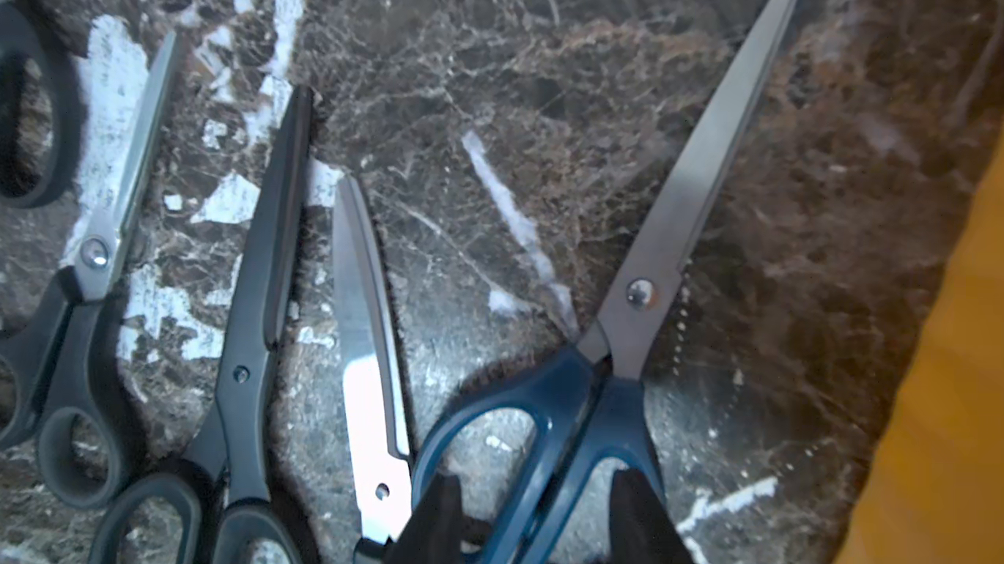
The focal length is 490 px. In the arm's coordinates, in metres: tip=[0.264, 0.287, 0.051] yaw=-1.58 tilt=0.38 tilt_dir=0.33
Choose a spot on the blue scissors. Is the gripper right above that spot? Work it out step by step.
Blue scissors: pixel (583, 410)
Where the gripper would land: (545, 426)
Error right in the image ≈ 0.009 m
Error up in the image ≈ 0.002 m
Image right, in the arm's axes = (cos(yaw), sin(yaw)) = (cos(-1.58), sin(-1.58)) = (-0.009, -1.000)
Image up, in the arm's axes = (-sin(yaw), cos(yaw)) = (1.000, -0.009)
Move = error right × image right + error up × image up = 0.009 × (-0.009, -1.000) + 0.002 × (1.000, -0.009) = (0.002, -0.009) m
Goal = tip + move = (0.264, 0.287) + (0.002, -0.009) = (0.266, 0.278) m
Distance to move = √(0.002² + (-0.009)²) = 0.009 m
Lined up (within 0.02 m)? 0.009 < 0.02, so yes
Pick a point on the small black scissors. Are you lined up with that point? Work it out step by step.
Small black scissors: pixel (60, 361)
Where the gripper would land: (545, 426)
Error right in the image ≈ -0.142 m
Error up in the image ≈ 0.008 m
Image right, in the arm's axes = (cos(yaw), sin(yaw)) = (cos(-1.58), sin(-1.58)) = (-0.009, -1.000)
Image up, in the arm's axes = (-sin(yaw), cos(yaw)) = (1.000, -0.009)
Move = error right × image right + error up × image up = -0.142 × (-0.009, -1.000) + 0.008 × (1.000, -0.009) = (0.009, 0.142) m
Goal = tip + move = (0.264, 0.287) + (0.009, 0.142) = (0.273, 0.429) m
Distance to move = √(0.009² + 0.142²) = 0.142 m
Lined up (within 0.02 m)? 0.142 ≥ 0.02, so no
